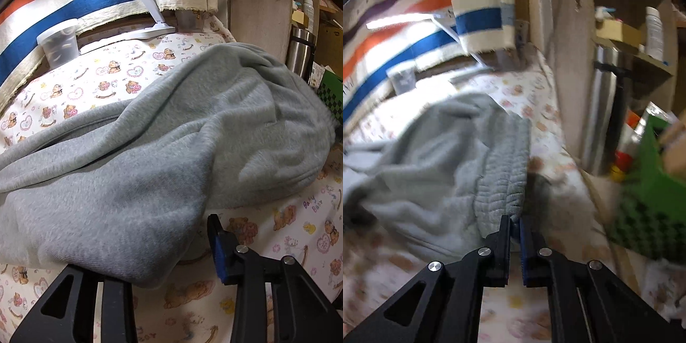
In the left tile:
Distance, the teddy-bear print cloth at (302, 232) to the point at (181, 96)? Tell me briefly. Best guess: 8.1in.
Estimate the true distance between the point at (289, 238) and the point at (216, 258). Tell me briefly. It's about 4.1in.
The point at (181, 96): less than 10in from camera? yes
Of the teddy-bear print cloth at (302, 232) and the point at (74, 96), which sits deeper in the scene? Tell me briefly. It would be the point at (74, 96).
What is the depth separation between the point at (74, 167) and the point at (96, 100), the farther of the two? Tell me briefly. About 4.8in.
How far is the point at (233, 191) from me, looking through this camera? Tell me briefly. 5.4in.
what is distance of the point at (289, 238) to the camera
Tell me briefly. About 4.9in from the camera.
